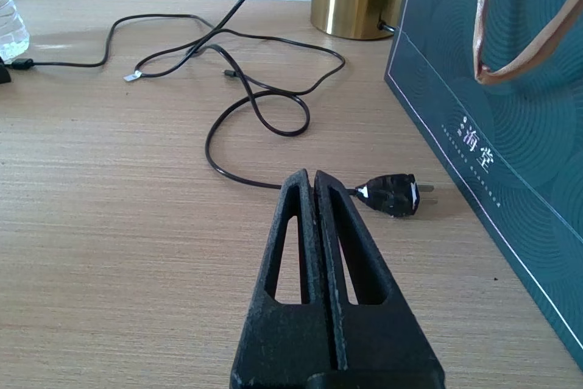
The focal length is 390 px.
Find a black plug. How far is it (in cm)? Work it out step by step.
Location: (393, 193)
Endpoints: (382, 175), (385, 213)
Span in pixels = sqrt((385 - 382)^2 + (213 - 175)^2) = 38 px
Real span ≈ 2.9 cm
Distance = focal length * real span / span in pixels = 390 * 2.9 / 38 = 29.8 cm
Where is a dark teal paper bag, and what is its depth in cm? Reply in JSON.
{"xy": [558, 158], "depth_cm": 22.3}
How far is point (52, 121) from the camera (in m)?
0.371
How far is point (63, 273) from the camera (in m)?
0.261
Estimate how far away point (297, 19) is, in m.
0.522
